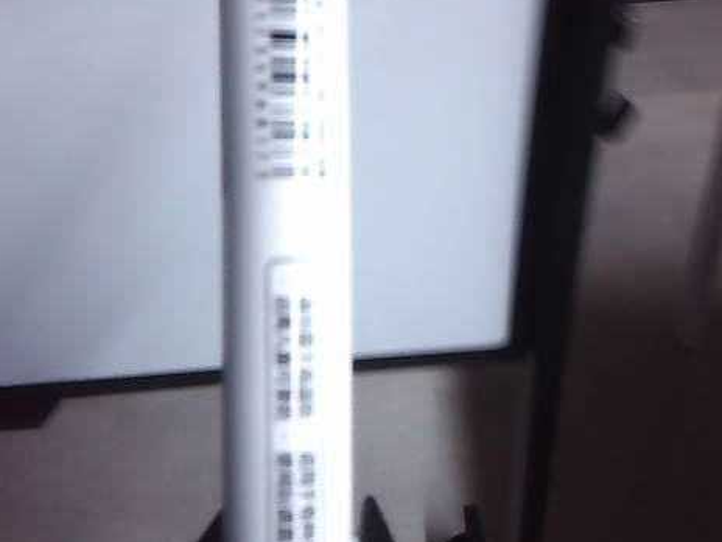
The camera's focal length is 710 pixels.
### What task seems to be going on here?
Unclear, possibly writing on a whiteboard

### What's the distance to the surface at (522,35) from the camera position in mm? Roughly is fine. Write numbers in words.
three hundred fifty-four millimetres

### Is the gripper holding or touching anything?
It seems to be holding the white cylindrical object with printed labels, though the grip itself is hard to see.

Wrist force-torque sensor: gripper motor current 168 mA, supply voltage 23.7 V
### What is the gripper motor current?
168 mA

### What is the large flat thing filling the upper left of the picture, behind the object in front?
A pale panel with a black frame, likely a whiteboard or screen

### Which is closest to the camera between the whiteboard at (50,144) and the marker pen at (285,254)?
the marker pen

